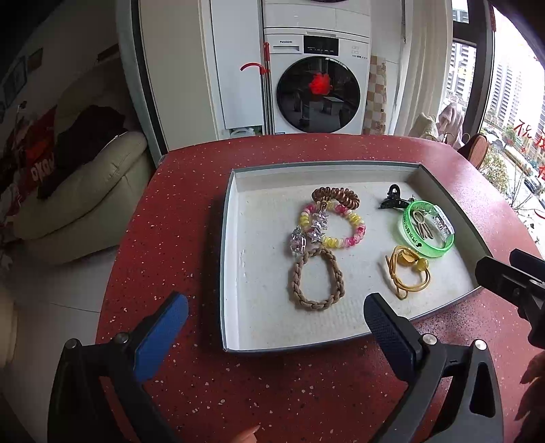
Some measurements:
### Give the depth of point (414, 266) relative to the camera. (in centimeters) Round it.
Roughly 18cm.

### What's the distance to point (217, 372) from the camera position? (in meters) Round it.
Estimated at 0.14m.

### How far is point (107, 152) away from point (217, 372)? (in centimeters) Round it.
Close to 91cm.

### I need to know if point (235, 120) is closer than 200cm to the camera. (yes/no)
Yes

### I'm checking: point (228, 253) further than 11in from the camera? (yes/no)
No

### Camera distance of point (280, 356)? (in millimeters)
Point (280, 356) sits about 143mm away.

